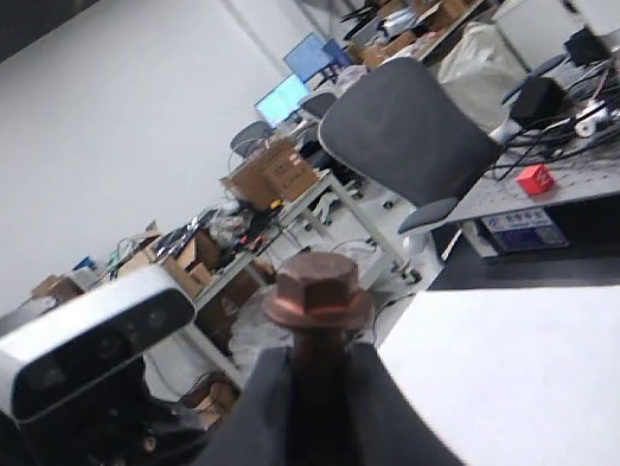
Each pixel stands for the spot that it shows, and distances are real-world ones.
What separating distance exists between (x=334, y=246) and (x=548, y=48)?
5.187 feet

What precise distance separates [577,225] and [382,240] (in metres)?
1.934

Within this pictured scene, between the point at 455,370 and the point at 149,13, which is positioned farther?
the point at 149,13

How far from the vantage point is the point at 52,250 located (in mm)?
3469

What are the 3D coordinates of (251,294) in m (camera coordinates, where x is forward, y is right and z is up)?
(2.838, -0.281, -0.298)

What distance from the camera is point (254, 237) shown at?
8.249 ft

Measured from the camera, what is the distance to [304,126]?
3765mm

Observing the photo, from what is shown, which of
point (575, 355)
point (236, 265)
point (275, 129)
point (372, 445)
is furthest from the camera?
point (275, 129)

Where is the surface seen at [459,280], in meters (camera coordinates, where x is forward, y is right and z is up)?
(0.914, 0.233, -0.074)

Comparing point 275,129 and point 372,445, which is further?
point 275,129

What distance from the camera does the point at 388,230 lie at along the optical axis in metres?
3.286

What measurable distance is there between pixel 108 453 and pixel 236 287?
102.07 inches

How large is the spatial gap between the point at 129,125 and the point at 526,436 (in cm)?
351.5

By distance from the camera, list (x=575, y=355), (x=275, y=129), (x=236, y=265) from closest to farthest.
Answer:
(x=575, y=355) → (x=236, y=265) → (x=275, y=129)

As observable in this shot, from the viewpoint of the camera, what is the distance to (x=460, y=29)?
325.9cm

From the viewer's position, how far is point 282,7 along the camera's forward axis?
4142 millimetres

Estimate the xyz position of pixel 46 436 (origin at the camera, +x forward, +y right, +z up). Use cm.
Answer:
(22.3, -9.8, -7.6)

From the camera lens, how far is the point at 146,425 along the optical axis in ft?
0.782

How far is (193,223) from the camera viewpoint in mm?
2621

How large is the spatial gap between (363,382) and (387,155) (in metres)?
1.611

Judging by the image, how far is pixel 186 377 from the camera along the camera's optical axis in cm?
271.7

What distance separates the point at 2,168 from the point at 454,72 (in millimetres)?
2623

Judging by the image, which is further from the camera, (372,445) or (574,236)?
(574,236)
